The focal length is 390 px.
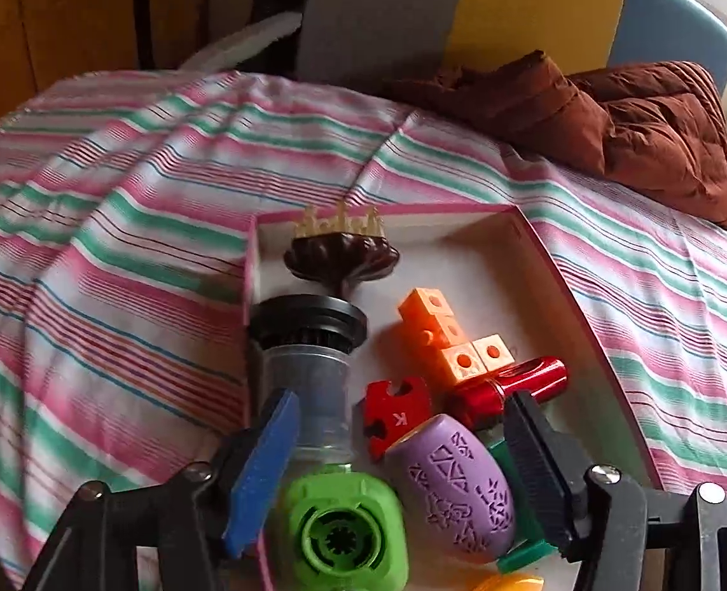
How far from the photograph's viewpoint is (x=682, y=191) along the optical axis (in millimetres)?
354

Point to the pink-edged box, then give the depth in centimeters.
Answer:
(556,286), 22.9 centimeters

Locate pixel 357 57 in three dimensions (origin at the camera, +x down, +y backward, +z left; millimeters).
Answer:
(-592, -846, 28)

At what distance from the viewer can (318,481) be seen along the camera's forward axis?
5.47 inches

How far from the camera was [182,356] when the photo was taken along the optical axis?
0.21 meters

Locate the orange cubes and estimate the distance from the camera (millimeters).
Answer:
(457, 337), 201 millimeters

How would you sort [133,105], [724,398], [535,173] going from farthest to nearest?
[133,105]
[535,173]
[724,398]

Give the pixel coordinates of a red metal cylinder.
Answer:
(514,385)

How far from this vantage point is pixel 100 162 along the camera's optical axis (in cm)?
32.3

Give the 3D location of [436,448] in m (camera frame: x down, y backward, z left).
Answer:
(0.060, -0.143, -0.028)

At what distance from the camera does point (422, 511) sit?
138mm

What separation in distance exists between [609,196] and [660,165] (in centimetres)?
9.0

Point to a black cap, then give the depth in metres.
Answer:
[308,319], 0.167 metres

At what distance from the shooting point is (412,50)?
800 mm

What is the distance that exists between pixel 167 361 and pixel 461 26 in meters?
0.91

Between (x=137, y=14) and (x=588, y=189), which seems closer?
(x=588, y=189)

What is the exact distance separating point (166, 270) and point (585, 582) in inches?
10.78

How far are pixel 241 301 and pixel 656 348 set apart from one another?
0.30 meters

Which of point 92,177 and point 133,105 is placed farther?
point 133,105

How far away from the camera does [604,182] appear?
379 millimetres

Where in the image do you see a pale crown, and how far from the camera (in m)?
(343,248), 0.189 m

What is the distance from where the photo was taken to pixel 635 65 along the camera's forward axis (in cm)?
50.6
